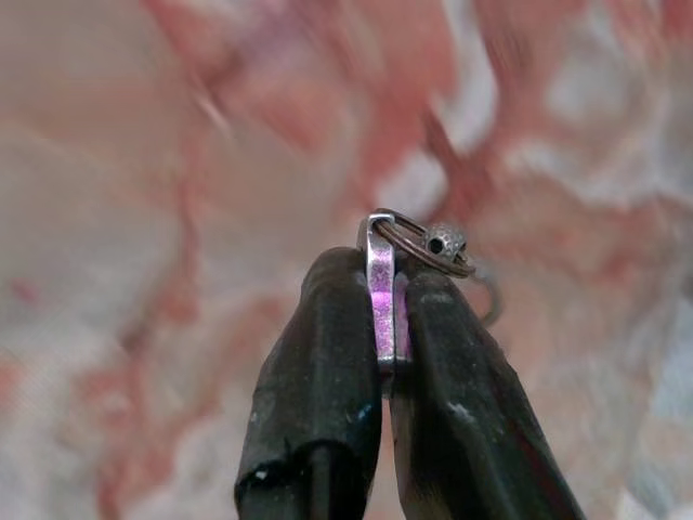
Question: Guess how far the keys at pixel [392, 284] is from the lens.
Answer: Roughly 3.3in.

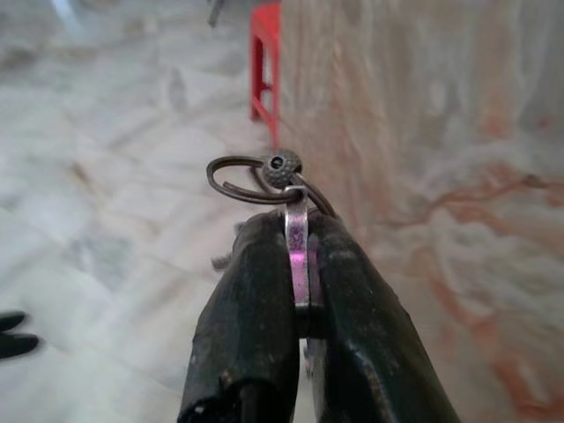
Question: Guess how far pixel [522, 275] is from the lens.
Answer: Roughly 8.9in.

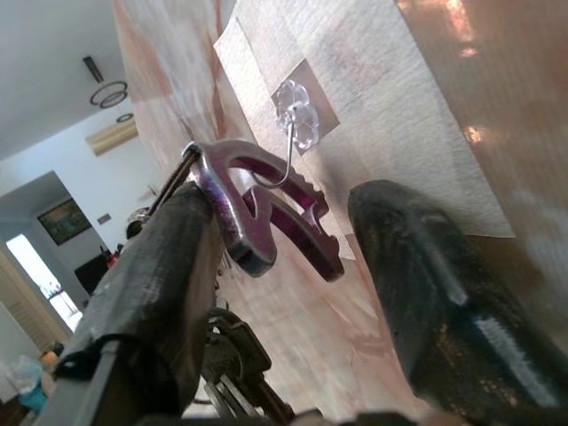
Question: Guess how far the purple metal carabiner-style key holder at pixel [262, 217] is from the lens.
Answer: Roughly 3.6in.

